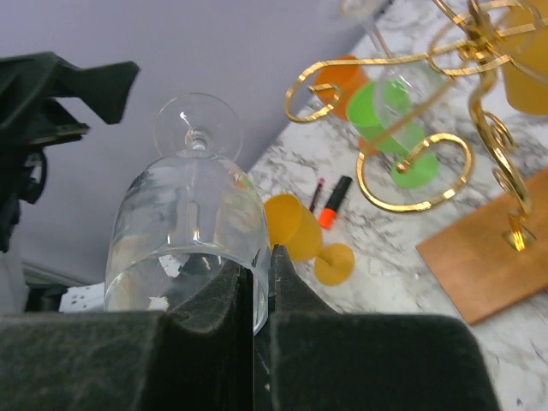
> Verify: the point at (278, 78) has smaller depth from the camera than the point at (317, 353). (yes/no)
no
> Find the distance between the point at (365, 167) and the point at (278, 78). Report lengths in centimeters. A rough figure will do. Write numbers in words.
thirty-four centimetres
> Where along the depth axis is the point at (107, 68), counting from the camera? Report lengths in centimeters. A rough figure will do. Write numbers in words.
thirty-four centimetres
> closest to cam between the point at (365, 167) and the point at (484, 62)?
the point at (484, 62)
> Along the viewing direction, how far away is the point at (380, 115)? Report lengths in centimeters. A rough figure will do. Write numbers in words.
thirty-three centimetres
